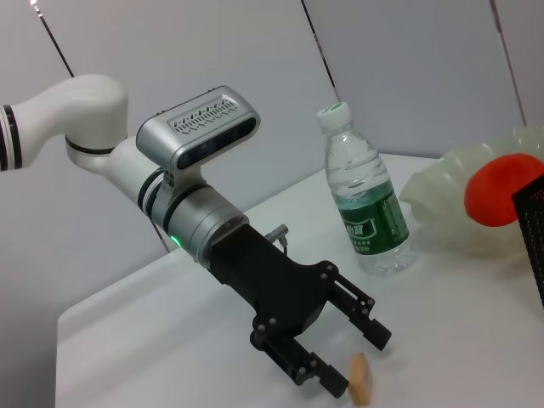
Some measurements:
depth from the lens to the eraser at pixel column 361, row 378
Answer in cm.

Roughly 37.2 cm

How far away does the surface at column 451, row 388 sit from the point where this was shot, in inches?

Roughly 14.2 in

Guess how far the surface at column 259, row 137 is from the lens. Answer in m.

Roughly 0.924 m

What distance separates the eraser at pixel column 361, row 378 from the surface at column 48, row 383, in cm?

Roughly 68.3 cm

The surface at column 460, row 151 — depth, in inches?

Roughly 24.3 in

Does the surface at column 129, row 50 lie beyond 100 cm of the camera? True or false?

False

